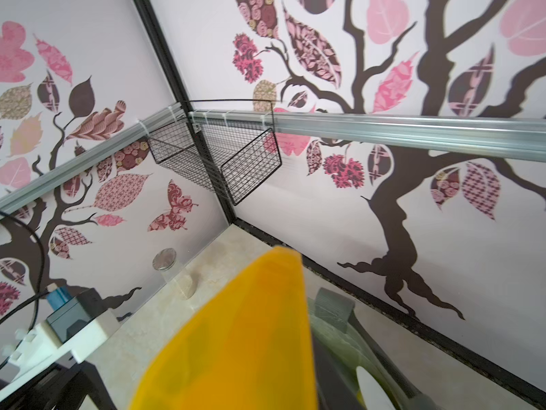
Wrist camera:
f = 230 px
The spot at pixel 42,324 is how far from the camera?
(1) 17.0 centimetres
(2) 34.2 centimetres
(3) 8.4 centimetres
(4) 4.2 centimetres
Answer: 1
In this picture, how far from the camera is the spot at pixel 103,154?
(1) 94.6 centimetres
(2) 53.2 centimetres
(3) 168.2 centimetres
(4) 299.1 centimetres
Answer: 2
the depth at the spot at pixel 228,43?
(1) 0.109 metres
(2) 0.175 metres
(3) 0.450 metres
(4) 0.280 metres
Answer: 3
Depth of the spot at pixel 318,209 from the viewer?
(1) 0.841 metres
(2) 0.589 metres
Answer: 2
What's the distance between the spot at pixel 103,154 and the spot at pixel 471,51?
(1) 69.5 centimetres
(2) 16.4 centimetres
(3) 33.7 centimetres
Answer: 1
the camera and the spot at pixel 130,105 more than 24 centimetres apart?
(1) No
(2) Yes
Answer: 2
